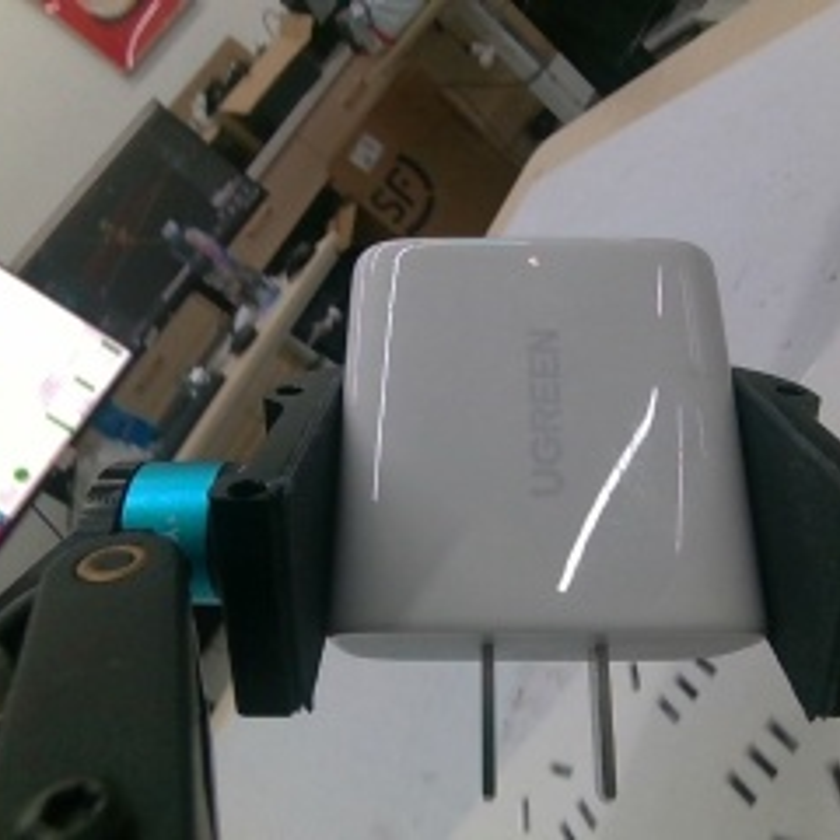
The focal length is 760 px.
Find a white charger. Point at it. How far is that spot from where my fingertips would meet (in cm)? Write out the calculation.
Where the fingertips would meet: at (533, 433), depth ≈ 11.2 cm
White charger: at (544, 533), depth ≈ 7.3 cm
Forward = object depth - fingertip depth = 7.3 - 11.2 = -3.9 cm
Right of the fingertips ≈ -0.2 cm
Down from the fingertips ≈ 0.9 cm
Total distance = √(forward² + right² + down²) = √((-3.9)² + (-0.2)² + 0.9²) = 4.0 cm
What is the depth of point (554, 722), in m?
0.189
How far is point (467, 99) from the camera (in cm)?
260.5
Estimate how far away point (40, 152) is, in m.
2.755
